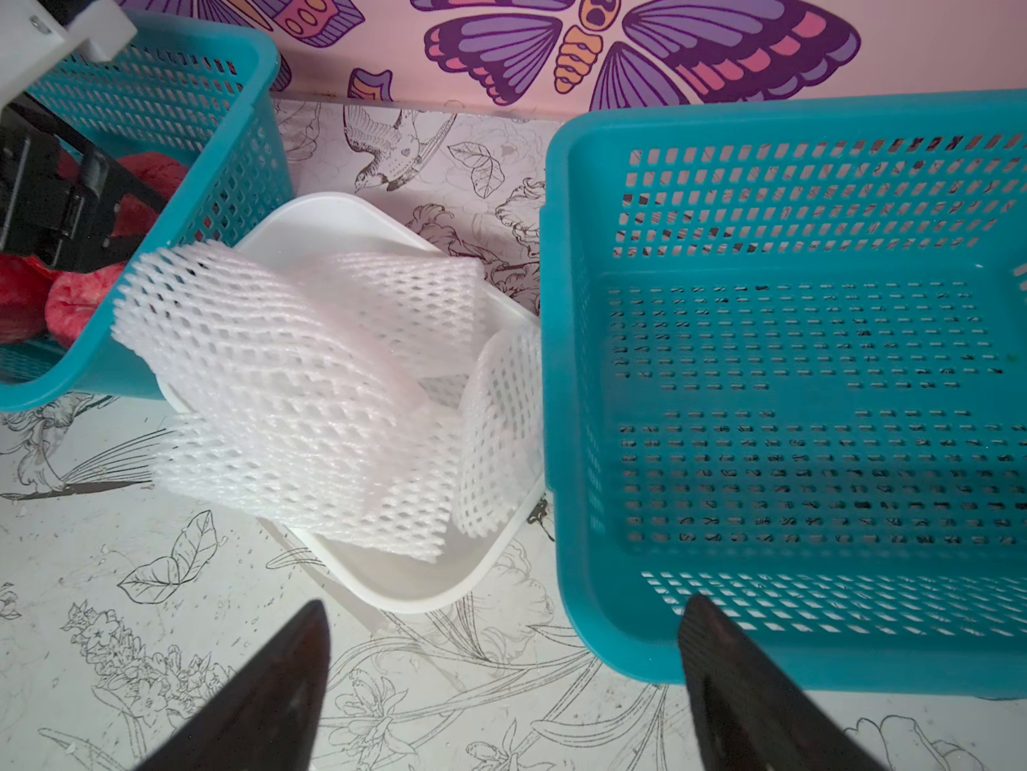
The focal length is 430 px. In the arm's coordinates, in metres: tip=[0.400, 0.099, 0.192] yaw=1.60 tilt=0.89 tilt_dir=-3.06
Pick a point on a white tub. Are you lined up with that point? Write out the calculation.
White tub: at (405, 590)
Going straight down, the gripper lands at: (525, 602)
Gap right in the picture ≈ -0.057 m
Gap up in the picture ≈ 0.006 m
Picture right, in the arm's axes = (cos(yaw), sin(yaw)) = (cos(1.60), sin(1.60)) = (-0.029, 1.000)
Picture up, in the arm's axes = (-sin(yaw), cos(yaw)) = (-1.000, -0.029)
Move = gap right · picture right + gap up · picture up = -0.057 · (-0.029, 1.000) + 0.006 · (-1.000, -0.029) = (-0.004, -0.057) m
Target = tip + move = (0.400, 0.099) + (-0.004, -0.057) = (0.396, 0.042) m
Length of the move = √((-0.004)² + (-0.057)²) = 0.057 m
Lined up (within 0.02 m)? 0.057 ≥ 0.02, so no
